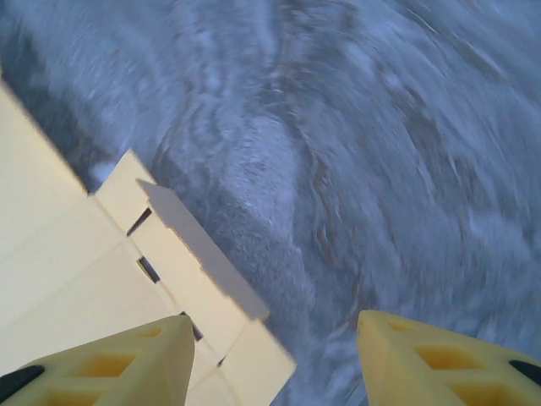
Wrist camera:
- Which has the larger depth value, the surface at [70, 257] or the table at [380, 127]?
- The table at [380, 127]
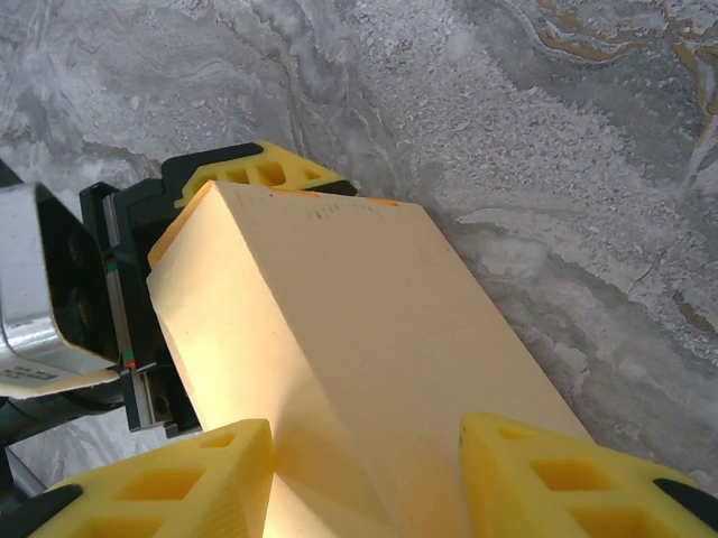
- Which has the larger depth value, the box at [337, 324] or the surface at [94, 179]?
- The surface at [94, 179]
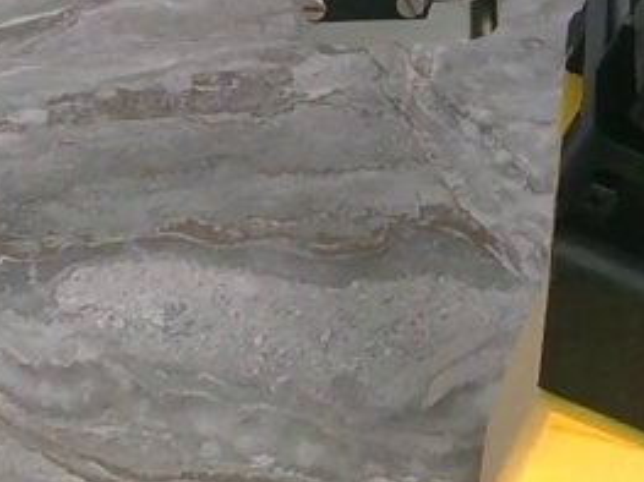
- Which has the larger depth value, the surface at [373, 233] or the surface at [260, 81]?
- The surface at [260, 81]
